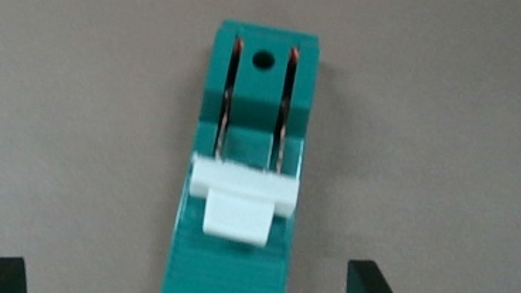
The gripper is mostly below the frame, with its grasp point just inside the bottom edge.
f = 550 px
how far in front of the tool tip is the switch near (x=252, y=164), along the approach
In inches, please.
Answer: 1.6 inches
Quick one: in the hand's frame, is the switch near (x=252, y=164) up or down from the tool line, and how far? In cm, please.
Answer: 2.9 centimetres up
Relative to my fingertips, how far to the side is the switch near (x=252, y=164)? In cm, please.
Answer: 2.2 centimetres right
